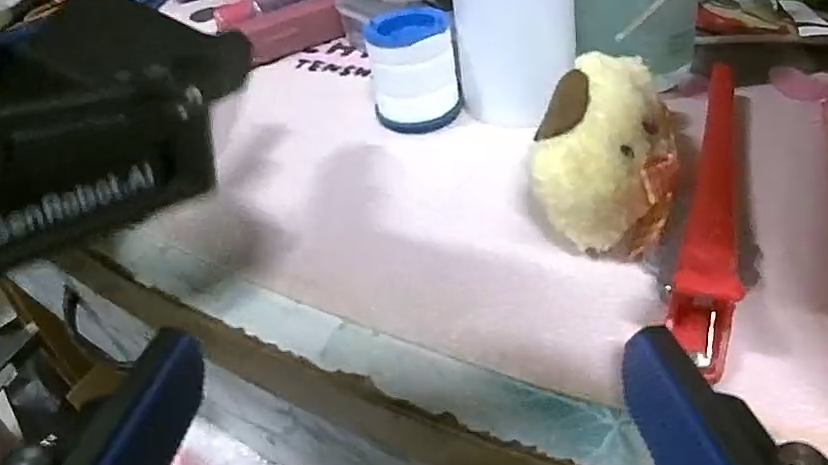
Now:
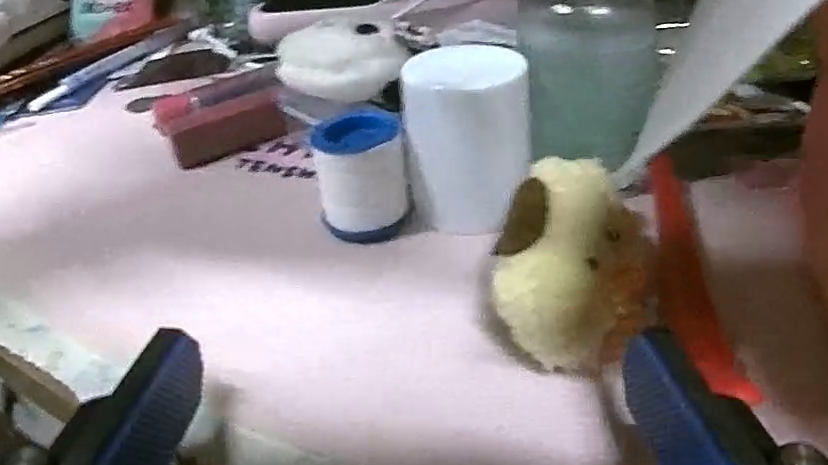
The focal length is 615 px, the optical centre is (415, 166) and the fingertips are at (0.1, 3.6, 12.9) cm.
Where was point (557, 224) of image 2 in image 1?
[595, 113]
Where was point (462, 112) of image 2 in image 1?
[509, 9]
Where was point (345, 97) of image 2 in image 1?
out of view
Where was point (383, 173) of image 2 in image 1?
[433, 67]
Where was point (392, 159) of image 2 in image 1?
[442, 54]
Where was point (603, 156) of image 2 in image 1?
[644, 54]
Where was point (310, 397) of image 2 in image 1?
[354, 272]
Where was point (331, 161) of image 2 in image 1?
[383, 56]
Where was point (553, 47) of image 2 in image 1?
out of view
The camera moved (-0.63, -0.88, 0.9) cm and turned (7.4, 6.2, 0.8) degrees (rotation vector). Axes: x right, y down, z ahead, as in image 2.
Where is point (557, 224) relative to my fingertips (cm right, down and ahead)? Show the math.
Same point in image 1: (595, 113)
Lens distortion: too large to triangulate
Depth by eye ≈ 15.0 cm
Right of the camera = (x - centre x) * depth / focal length = (557 - 415) * 15.0 / 615 = 3.5 cm
Down from the camera = (y - centre y) * depth / focal length = (224 - 166) * 15.0 / 615 = 1.4 cm
Offset = (right, down, depth) - fingertips = (3.5, 1.4, 15.0) - (0.1, 3.6, 12.9) = (3.4, -2.2, 2.1) cm
Between the fingers? no
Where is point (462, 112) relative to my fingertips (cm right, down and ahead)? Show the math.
Same point in image 1: (509, 9)
Lens distortion: small
With the camera's turn undone = (509, 9) rotated by (-7.4, -6.2, -0.8) degrees = (439, 92)
Disparity in x = 439 - 462 = -23 px
Pixels from centre = 439 - 415 = 24 px
Depth = (focal length * move right - pixels from centre * move ahead) / disparity = (615 * (-0.63) - 24 * 0.9) / (-23) = (-387.45 - 21.6) / (-23) = -409.05 / (-23) = 17.8 cm
Right of the camera = (x - centre x) * depth / focal length = (462 - 415) * 17.8 / 615 = 1.4 cm
Down from the camera = (y - centre y) * depth / focal length = (112 - 166) * 17.8 / 615 = -1.6 cm
Offset = (right, down, depth) - fingertips = (1.4, -1.6, 17.8) - (0.1, 3.6, 12.9) = (1.3, -5.2, 4.9) cm
Between the fingers? no
